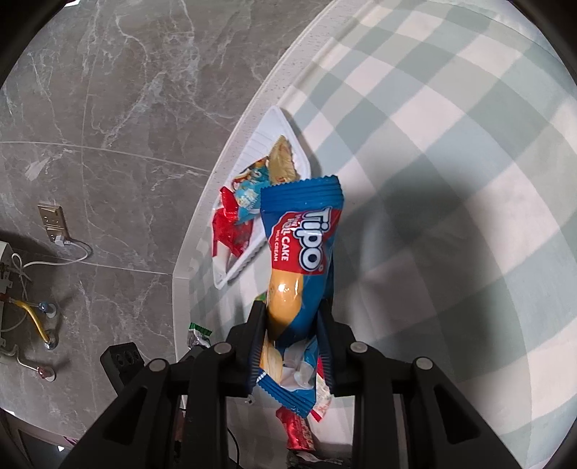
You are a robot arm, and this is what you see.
From the camera's point of view, is the blue Tipo roll cake wrapper seen at <301, 245> more than 2.5 inches away?
Yes.
which one is more distant pixel <217, 375> or pixel <402, 293>
pixel <402, 293>
Is pixel <348, 103> nearer to the camera than pixel <248, 352>, or the other way round?
pixel <248, 352>
